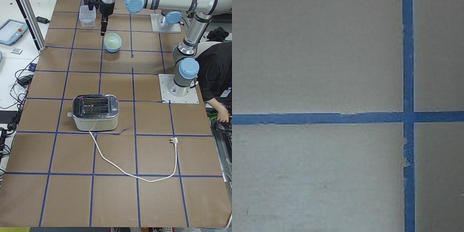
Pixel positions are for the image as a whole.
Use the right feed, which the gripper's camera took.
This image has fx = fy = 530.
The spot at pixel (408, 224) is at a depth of 50.5 centimetres.
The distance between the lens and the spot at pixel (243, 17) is 51.1 centimetres.
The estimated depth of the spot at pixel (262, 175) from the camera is 51.5 centimetres.
